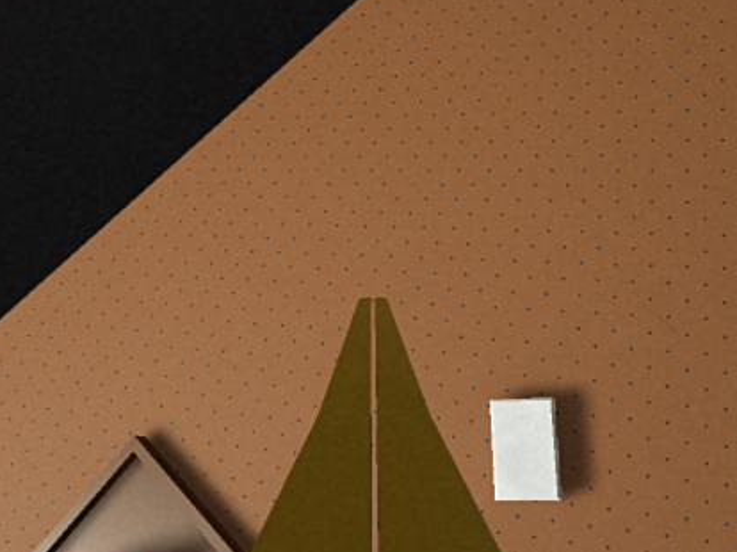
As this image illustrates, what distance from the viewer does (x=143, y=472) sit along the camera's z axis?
473mm

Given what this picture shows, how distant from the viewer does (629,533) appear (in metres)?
0.395

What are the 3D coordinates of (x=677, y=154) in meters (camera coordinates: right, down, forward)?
(0.171, -0.068, 0.430)

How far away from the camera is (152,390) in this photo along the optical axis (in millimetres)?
487

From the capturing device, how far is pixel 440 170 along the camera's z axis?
1.531 ft

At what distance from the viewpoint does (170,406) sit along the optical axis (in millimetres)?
481

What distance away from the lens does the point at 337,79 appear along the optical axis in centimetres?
50.1

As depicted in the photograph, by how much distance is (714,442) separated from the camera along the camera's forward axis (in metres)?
0.393

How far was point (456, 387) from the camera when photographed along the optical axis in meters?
0.435
